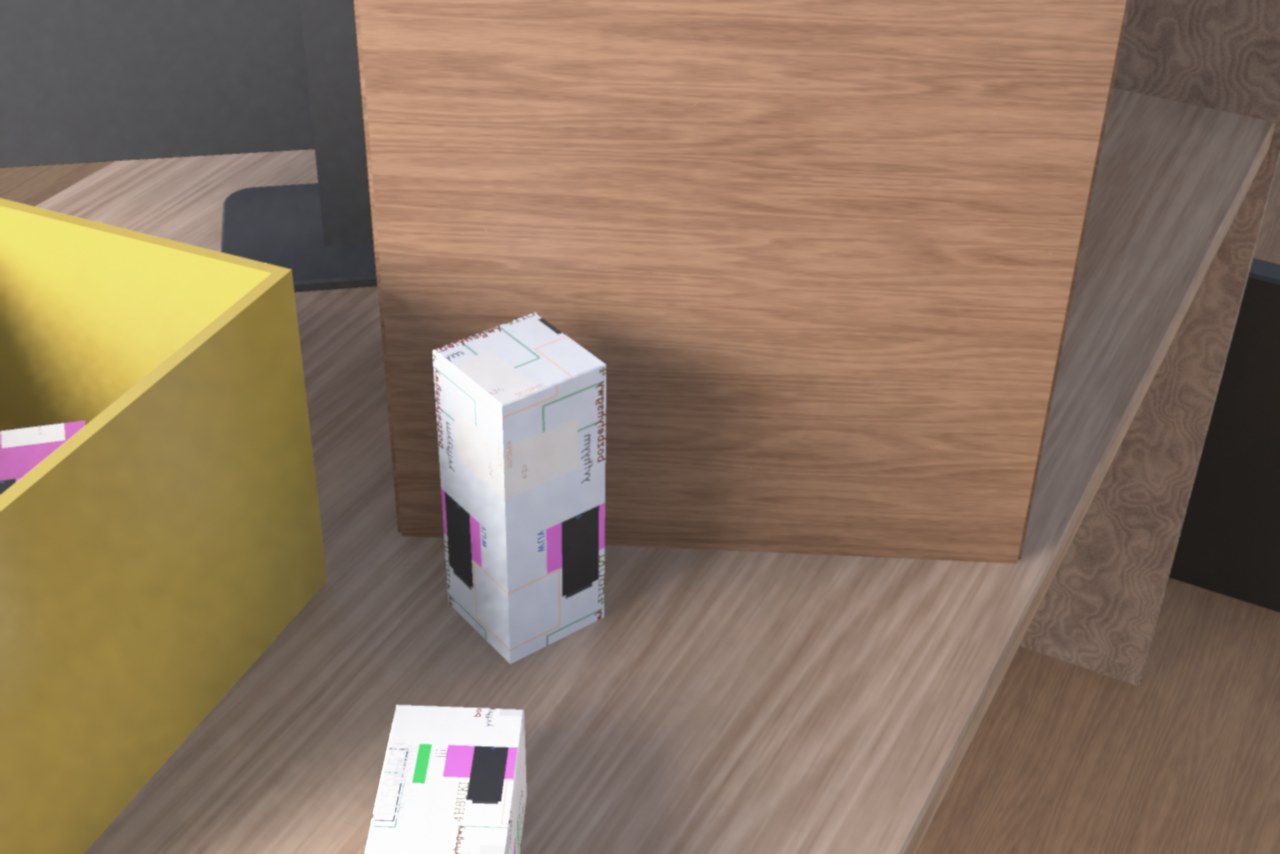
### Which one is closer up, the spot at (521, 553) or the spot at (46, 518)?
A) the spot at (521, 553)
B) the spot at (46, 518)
B

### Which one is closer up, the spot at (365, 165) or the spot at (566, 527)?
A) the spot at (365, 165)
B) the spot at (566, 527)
B

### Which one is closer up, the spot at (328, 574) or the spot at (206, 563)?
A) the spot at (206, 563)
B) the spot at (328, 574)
A

